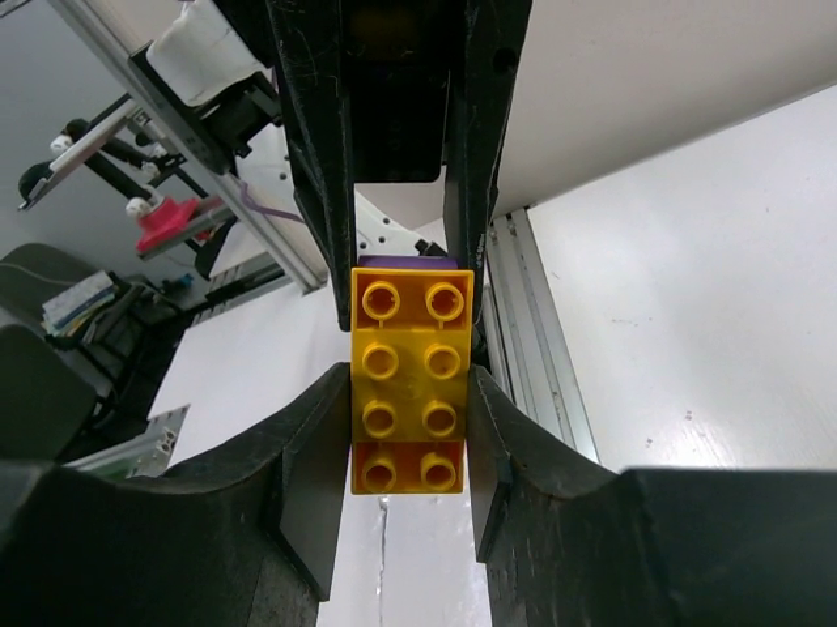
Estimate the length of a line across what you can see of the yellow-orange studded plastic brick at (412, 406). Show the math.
Real size ≈ 6.2 cm
Edge pixels: (412, 269), (412, 493)
Size in pixels = 493 - 269 = 224 px
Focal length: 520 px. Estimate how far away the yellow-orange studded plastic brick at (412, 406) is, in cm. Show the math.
Distance = focal length * real size / size in pixels = 520 * 6.2 / 224 = 14.4 cm
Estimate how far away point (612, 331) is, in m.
0.54
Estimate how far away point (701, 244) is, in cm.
56.1
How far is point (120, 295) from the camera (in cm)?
237.5
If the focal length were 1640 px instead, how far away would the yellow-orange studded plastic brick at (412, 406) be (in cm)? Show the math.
Distance = focal length * real size / size in pixels = 1640 * 6.2 / 224 = 45.4 cm
